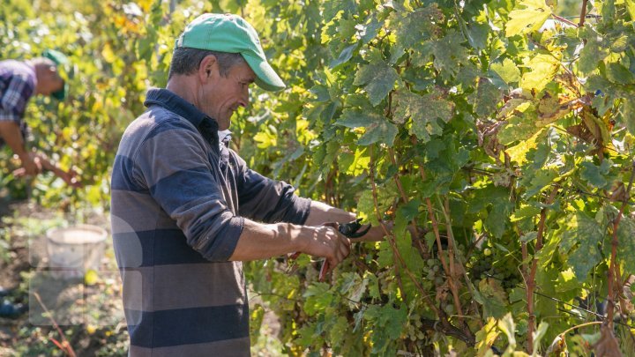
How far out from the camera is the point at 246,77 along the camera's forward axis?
272cm

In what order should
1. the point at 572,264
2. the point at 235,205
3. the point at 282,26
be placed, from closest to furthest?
the point at 572,264 → the point at 235,205 → the point at 282,26

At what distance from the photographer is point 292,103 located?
3.29 metres

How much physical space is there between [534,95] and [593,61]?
24cm

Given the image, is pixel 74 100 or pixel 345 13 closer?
pixel 345 13

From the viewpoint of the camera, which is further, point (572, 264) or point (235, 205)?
point (235, 205)

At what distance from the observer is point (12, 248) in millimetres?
7344

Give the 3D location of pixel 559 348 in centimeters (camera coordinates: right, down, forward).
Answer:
(69, 48, 244)

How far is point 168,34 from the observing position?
4.25m

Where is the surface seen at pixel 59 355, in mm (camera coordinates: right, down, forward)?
(-1592, 1094, 5324)

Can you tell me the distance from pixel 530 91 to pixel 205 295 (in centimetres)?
116

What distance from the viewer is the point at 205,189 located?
239 cm

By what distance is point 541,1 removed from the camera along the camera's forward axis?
80.2 inches

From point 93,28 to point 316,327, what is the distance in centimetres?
675

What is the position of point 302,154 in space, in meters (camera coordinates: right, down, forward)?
(-0.06, -0.09, 3.29)

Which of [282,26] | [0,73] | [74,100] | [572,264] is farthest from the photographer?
[74,100]

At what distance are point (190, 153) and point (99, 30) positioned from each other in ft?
22.6

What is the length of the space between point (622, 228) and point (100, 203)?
22.0ft

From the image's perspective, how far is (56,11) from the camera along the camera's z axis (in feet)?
42.8

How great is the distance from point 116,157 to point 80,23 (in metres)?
6.07

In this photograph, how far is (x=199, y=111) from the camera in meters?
2.63

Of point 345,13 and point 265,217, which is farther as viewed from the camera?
point 265,217

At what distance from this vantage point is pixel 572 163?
206 centimetres
